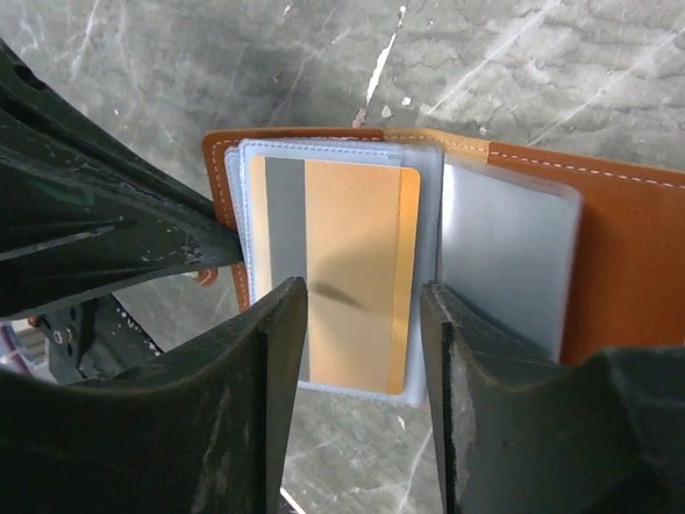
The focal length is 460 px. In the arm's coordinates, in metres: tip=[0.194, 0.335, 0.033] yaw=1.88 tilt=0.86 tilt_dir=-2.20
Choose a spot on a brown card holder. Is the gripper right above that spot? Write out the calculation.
Brown card holder: at (659, 231)
Spot straight below the gripper: (371, 283)
Offset right in the picture ≈ 0.078 m
Offset up in the picture ≈ 0.028 m
Picture right, in the arm's axes = (cos(yaw), sin(yaw)) = (cos(1.88), sin(1.88)) = (-0.304, 0.953)
Picture up, in the arm's axes = (-sin(yaw), cos(yaw)) = (-0.953, -0.304)
Move = offset right · picture right + offset up · picture up = 0.078 · (-0.304, 0.953) + 0.028 · (-0.953, -0.304) = (-0.050, 0.066) m
Target = tip + move = (0.194, 0.335) + (-0.050, 0.066) = (0.144, 0.401) m
Length of the move = √((-0.050)² + 0.066²) = 0.083 m
Lined up (within 0.02 m)? 0.083 ≥ 0.02, so no
